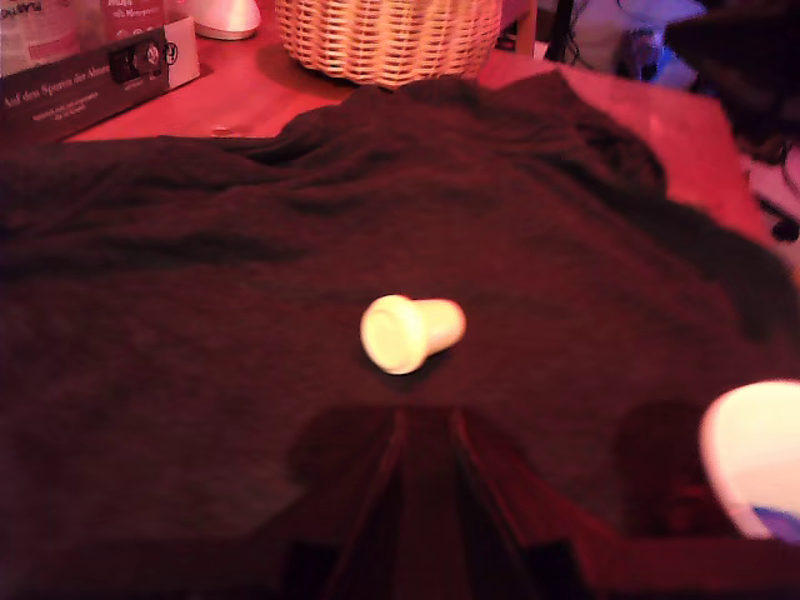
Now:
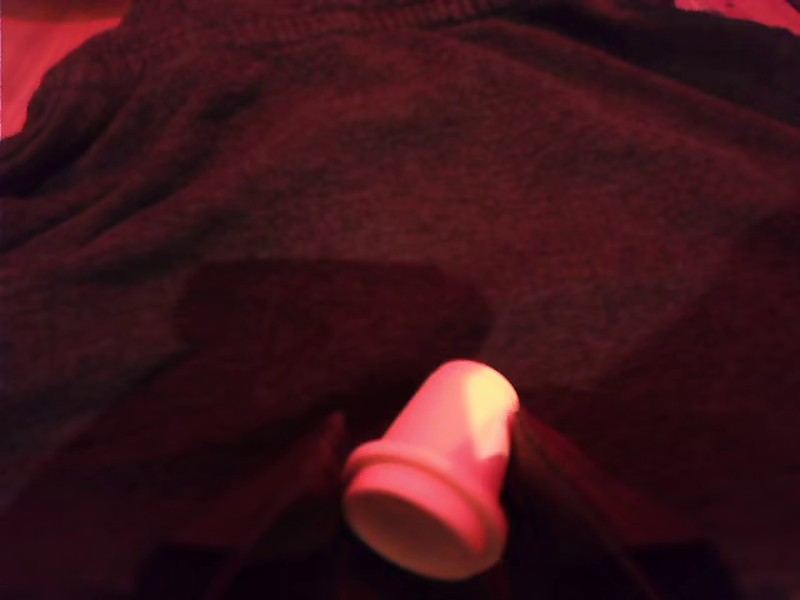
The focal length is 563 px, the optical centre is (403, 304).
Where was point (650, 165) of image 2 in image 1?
[590, 257]
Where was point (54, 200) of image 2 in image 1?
[282, 170]
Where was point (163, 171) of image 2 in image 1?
[337, 174]
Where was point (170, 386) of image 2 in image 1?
[304, 261]
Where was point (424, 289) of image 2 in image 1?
[439, 267]
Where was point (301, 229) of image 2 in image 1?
[391, 220]
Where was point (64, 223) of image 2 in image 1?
[284, 180]
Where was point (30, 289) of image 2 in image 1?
[264, 198]
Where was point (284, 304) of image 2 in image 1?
[369, 248]
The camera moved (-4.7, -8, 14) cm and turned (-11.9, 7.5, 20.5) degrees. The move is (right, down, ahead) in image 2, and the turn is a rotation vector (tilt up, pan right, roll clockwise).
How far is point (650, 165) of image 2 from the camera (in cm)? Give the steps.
Match in image 1: (590, 257)
Lens distortion: small
Corrected for the turn = (590, 257) rotated by (11.9, -7.5, -20.5) degrees = (470, 89)
Disparity in x = 470 - 650 = -180 px
Pixels from centre = 470 - 403 = 67 px
Depth = (focal length * move right - pixels from centre * move ahead) / disparity = (563 * (-4.7) - 67 * 14) / (-180) = (-2646.1 - 938) / (-180) = -3584.1 / (-180) = 19.9 cm
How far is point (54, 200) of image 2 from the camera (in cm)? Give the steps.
Match in image 1: (282, 170)
Lens distortion: small
Corrected for the turn = (282, 170) rotated by (11.9, -7.5, -20.5) degrees = (126, 104)
Disparity in y = 104 - 200 = -96 px
Pixels from centre = 104 - 304 = -200 px
Depth = (focal length * move down - pixels from centre * move ahead) / disparity = (563 * (-8) - (-200) * 14) / (-96) = (-4504 - (-2800)) / (-96) = -1704 / (-96) = 17.8 cm
